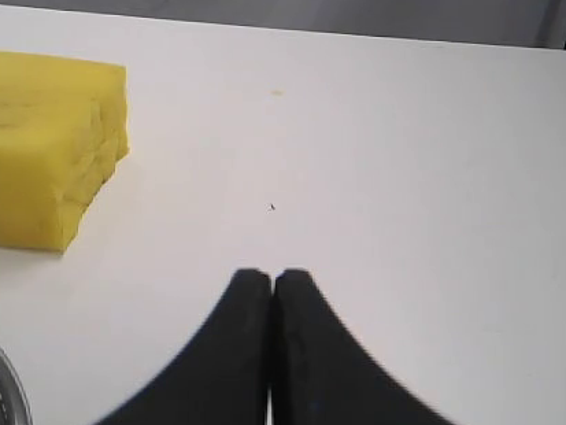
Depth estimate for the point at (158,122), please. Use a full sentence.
The point at (158,122) has a depth from the camera of 51.8 cm.
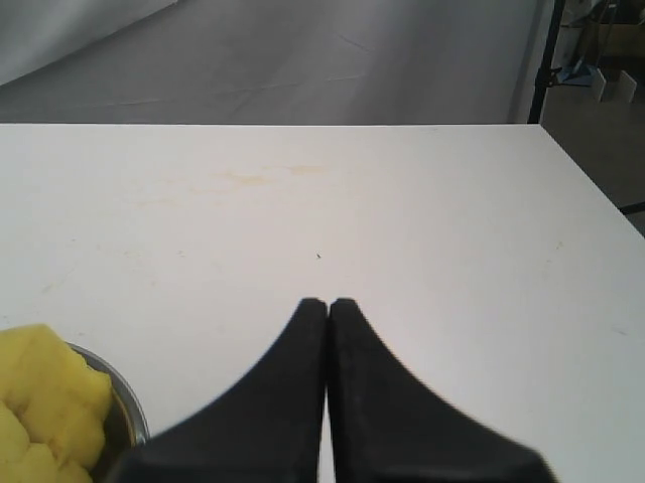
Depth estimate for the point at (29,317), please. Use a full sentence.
The point at (29,317) has a depth from the camera of 37.8 cm.
